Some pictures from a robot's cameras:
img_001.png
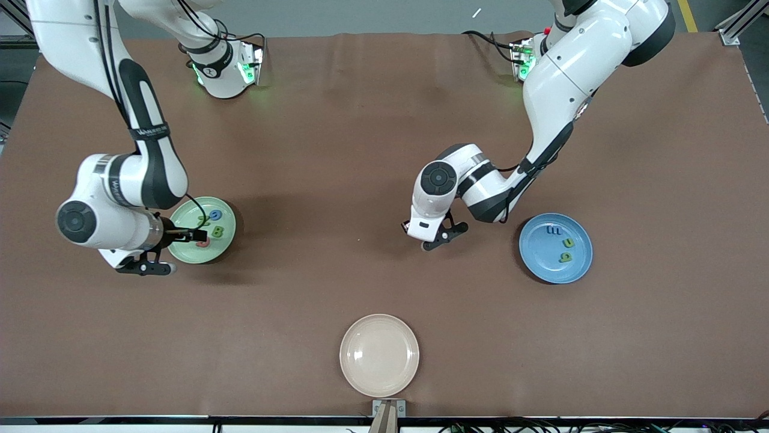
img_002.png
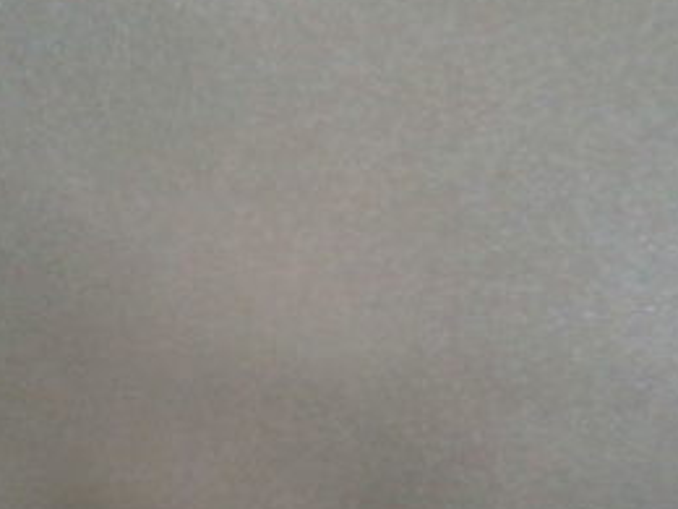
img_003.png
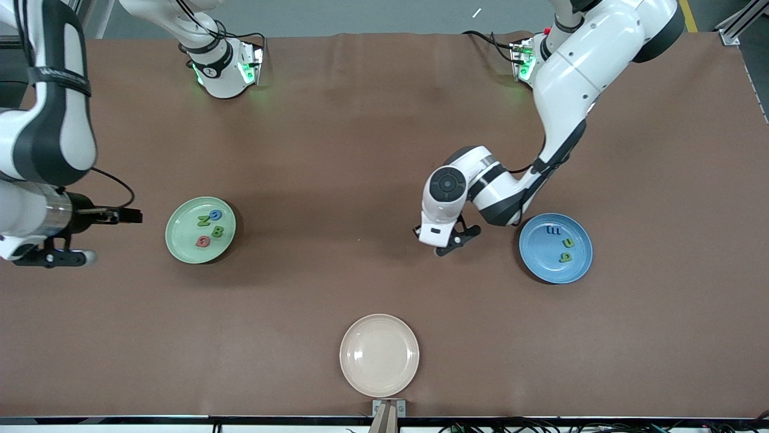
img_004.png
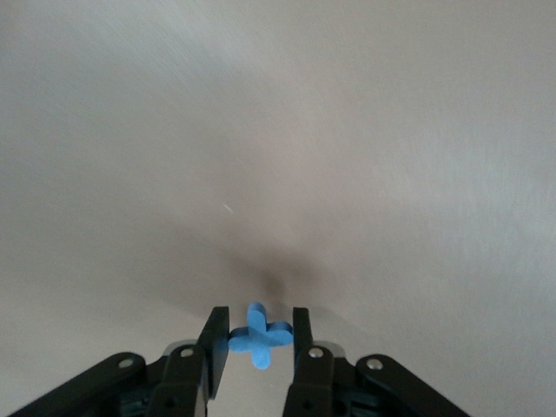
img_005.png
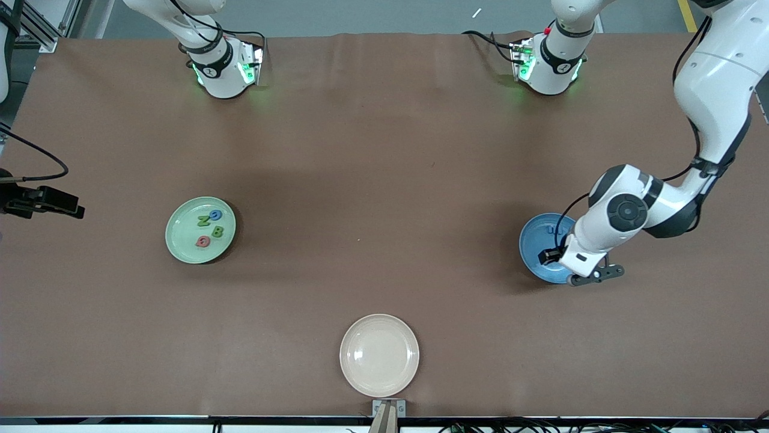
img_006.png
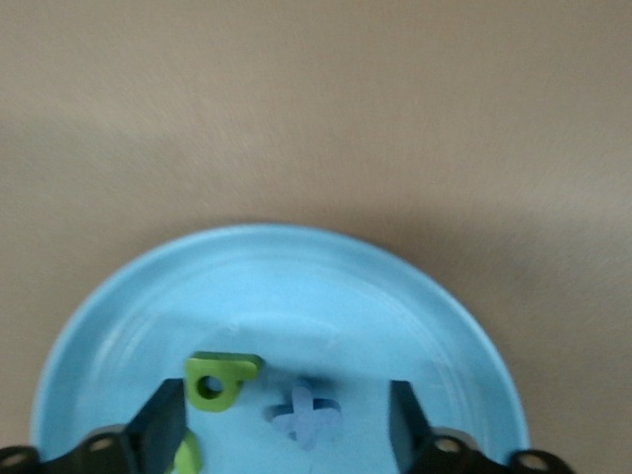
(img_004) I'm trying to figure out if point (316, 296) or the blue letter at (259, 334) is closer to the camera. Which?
blue letter at (259, 334)

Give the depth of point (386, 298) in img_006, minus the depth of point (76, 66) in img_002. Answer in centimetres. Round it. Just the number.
3

